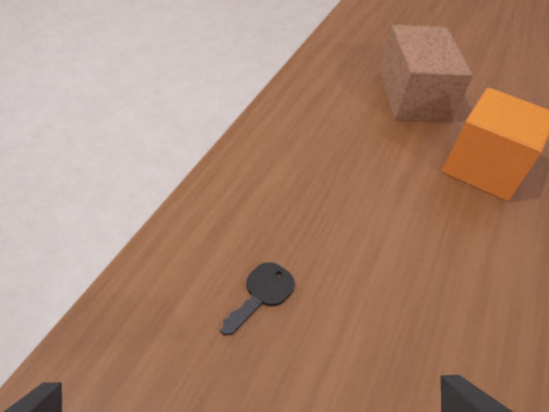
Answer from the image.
> camera to the cube located at (499,143) distance pls
Measure in cm. Digits only.
32.1
> So how far away from us is the surface at (173,31) in this picture (cm)? Digits only.
227.8
> Tell me the distance from the viewpoint to the box located at (424,74). Measure in cm. Digits only.
36.5
> Between the surface at (419,148) and the key located at (261,293), what's closest to the camera?
key located at (261,293)
> I need to know which of the surface at (63,37) and the surface at (358,395) is farther from the camera.
surface at (63,37)
